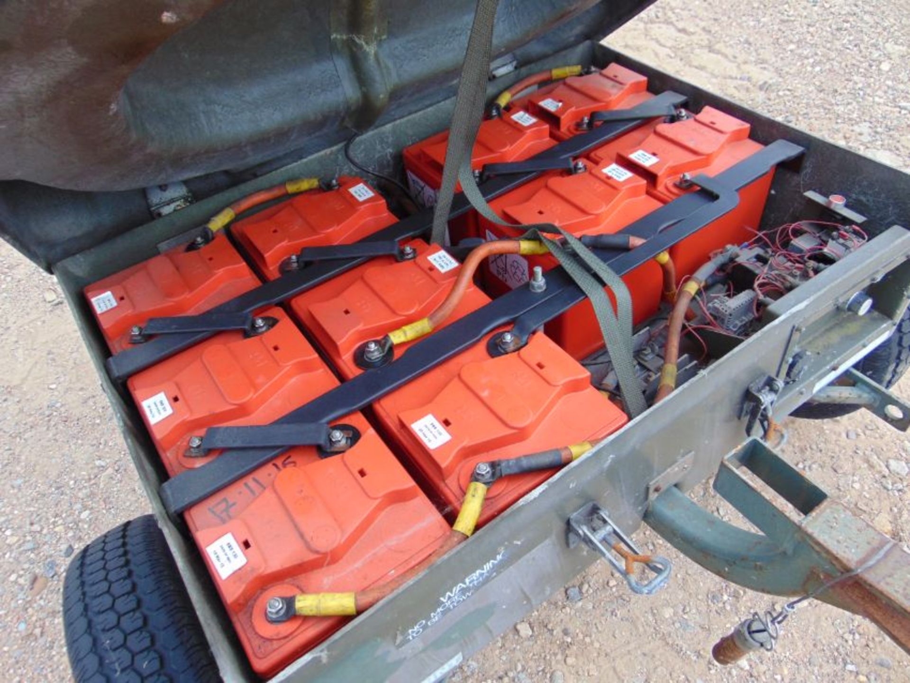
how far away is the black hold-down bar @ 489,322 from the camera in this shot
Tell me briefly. The range from the camera to the black hold-down bar @ 489,322 is 1.373 metres.
